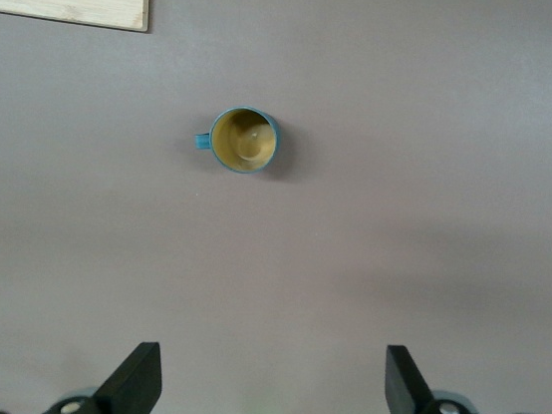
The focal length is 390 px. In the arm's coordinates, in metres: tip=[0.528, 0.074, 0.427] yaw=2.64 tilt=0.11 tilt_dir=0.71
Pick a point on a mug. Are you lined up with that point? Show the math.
Mug: pixel (241, 139)
Spot straight below the gripper: (302, 191)
Offset right in the picture ≈ -0.088 m
Offset up in the picture ≈ 0.079 m
Picture right, in the arm's axes = (cos(yaw), sin(yaw)) = (cos(2.64), sin(2.64)) = (-0.877, 0.481)
Picture up, in the arm's axes = (-sin(yaw), cos(yaw)) = (-0.481, -0.877)
Move = offset right × picture right + offset up × picture up = -0.088 × (-0.877, 0.481) + 0.079 × (-0.481, -0.877) = (0.039, -0.112) m
New position = tip + move = (0.528, 0.074) + (0.039, -0.112) = (0.567, -0.038) m
Length of the move = √(0.039² + (-0.112)²) = 0.119 m
Lined up (within 0.02 m)? 0.119 ≥ 0.02, so no
